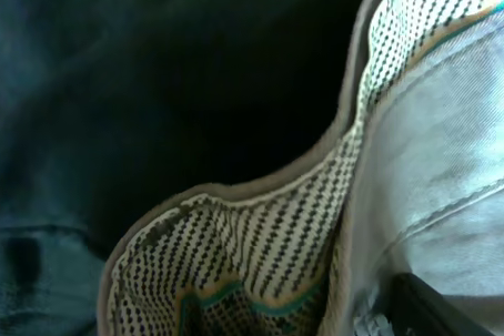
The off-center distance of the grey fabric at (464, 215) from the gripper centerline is 5 centimeters to the right.
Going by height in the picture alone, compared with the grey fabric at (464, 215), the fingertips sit lower.
